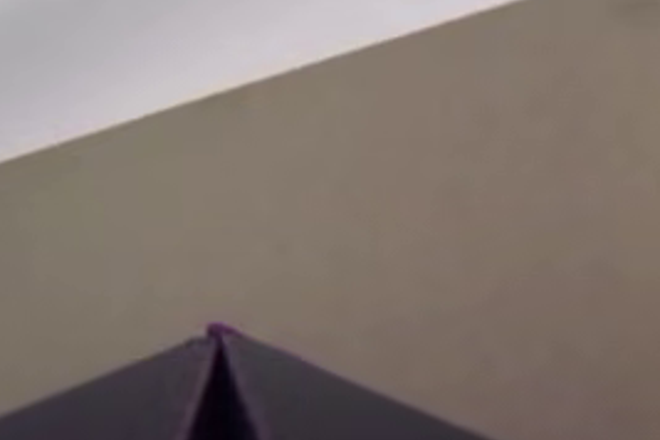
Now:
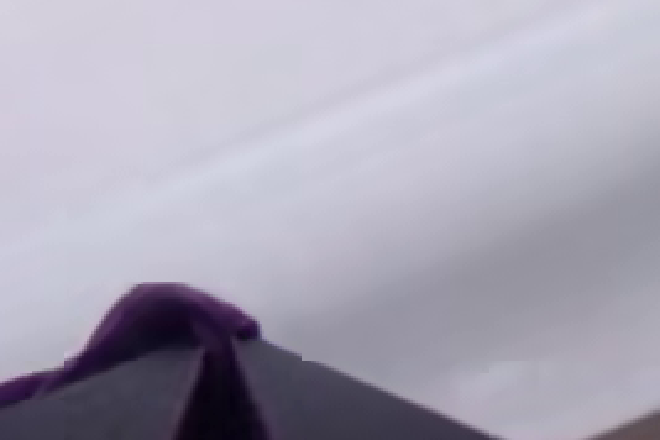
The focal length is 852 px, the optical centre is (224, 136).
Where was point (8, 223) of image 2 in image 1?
out of view
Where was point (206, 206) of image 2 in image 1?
out of view
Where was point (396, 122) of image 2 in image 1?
out of view
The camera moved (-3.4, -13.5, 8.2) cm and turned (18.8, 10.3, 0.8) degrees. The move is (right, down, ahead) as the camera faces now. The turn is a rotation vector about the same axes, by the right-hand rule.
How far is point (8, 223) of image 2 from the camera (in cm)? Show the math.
Same point in image 1: out of view, so can't triangulate
Depth by eye ≈ 45.4 cm
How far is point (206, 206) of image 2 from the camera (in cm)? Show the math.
Same point in image 1: out of view, so can't triangulate
Depth by eye ≈ 45.4 cm
